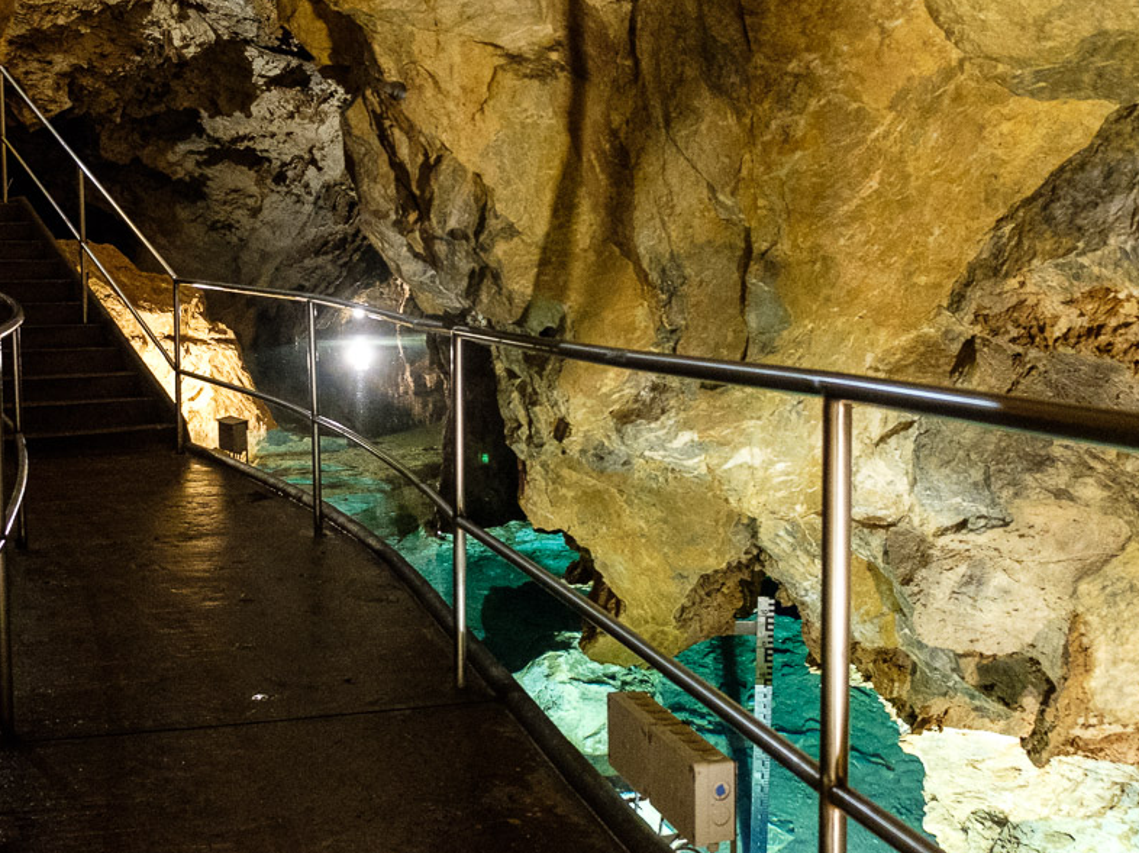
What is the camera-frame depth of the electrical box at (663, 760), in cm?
212.1
